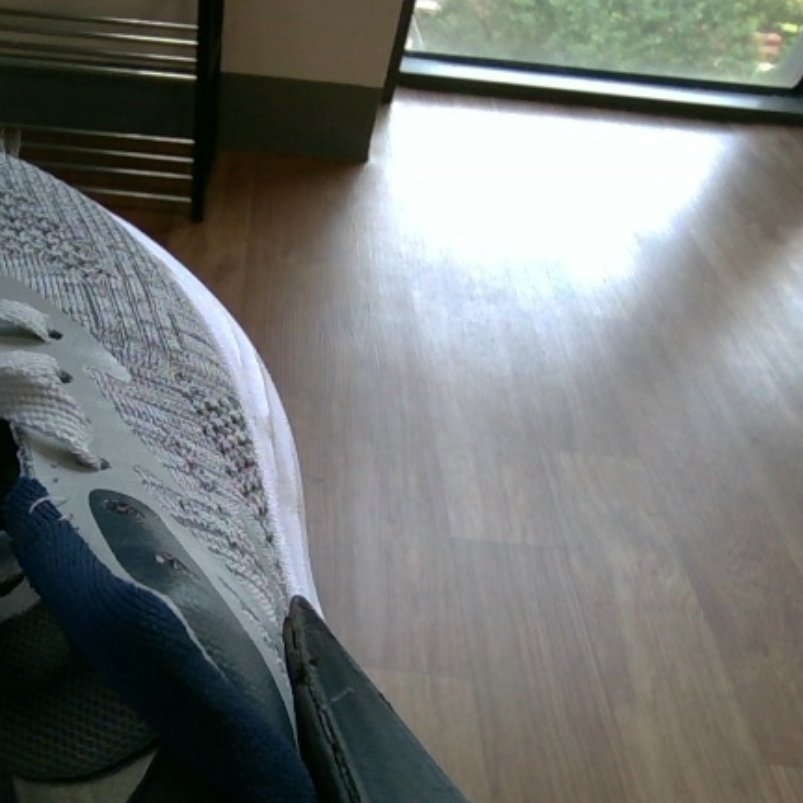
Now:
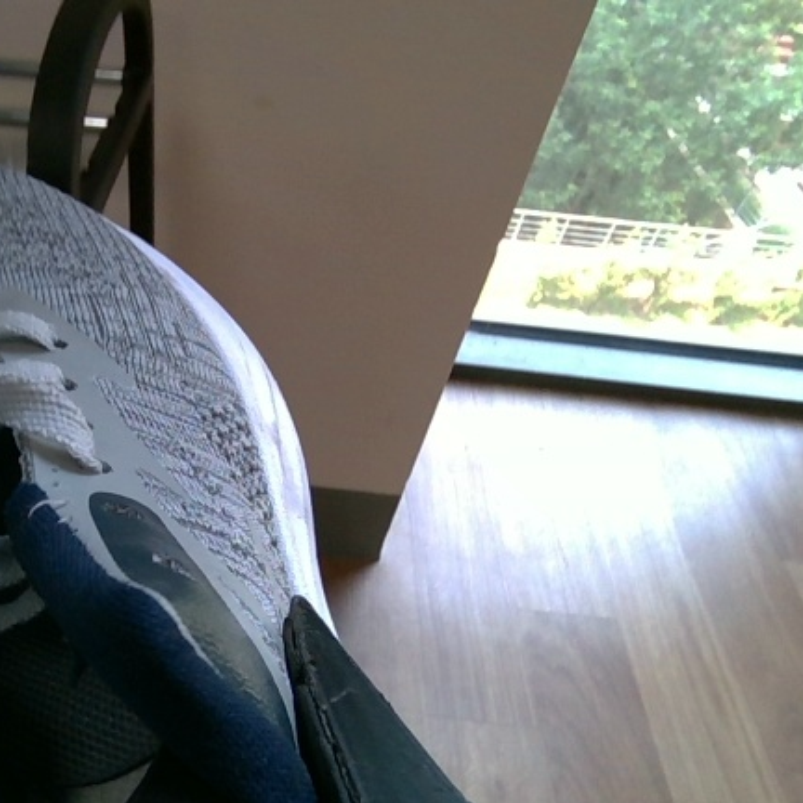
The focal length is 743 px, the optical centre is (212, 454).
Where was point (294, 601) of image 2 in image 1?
on the gripper
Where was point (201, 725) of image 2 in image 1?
on the gripper
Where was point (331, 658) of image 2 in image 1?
on the gripper
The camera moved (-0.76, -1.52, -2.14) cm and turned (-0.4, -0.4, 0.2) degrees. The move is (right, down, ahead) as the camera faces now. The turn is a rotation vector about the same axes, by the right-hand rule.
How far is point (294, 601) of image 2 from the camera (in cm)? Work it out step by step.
Match in image 1: it moves with the camera, so can't triangulate
Depth by eye ~ 9.1 cm
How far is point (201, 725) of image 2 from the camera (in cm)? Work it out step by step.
Match in image 1: it moves with the camera, so can't triangulate
Depth by eye ~ 6.5 cm
